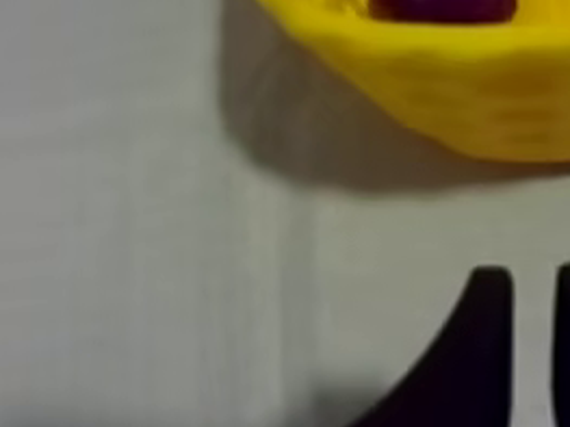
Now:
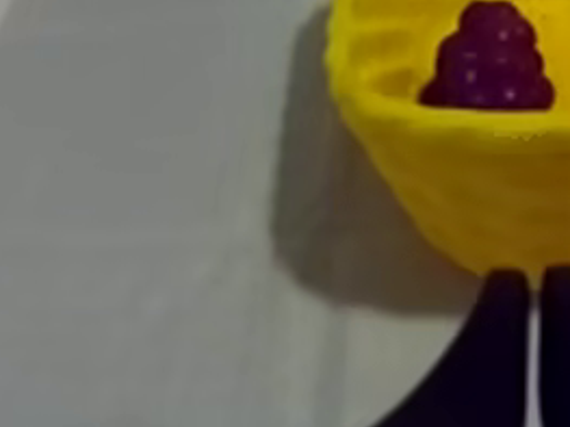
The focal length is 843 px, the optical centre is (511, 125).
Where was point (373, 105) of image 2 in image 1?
[311, 18]
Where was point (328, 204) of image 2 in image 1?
[280, 61]
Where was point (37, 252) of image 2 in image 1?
out of view
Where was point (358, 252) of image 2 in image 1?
[318, 120]
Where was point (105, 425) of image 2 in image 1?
[74, 350]
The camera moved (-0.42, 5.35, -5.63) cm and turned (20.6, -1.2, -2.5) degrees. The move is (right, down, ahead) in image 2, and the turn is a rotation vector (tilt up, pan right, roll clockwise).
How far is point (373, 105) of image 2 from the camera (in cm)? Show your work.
In image 1: (311, 18)
Lens distortion: small
Without the rotation = (311, 18) rotated by (-20.6, 1.2, 2.5) degrees = (325, 316)
Disparity in y = 316 − 105 = 211 px
Pixels from centre = 316 − 125 = 191 px
Depth = (focal length × move down − pixels from centre × move ahead) ÷ disparity = (843 × 5.35 − 191 × (-5.63)) ÷ 211 = (4510.05 − (-1075.33)) ÷ 211 = 5585.38 ÷ 211 = 26.5 cm
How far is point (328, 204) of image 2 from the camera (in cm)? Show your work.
In image 1: (280, 61)
Lens distortion: too large to triangulate
Depth ≈ 38.3 cm
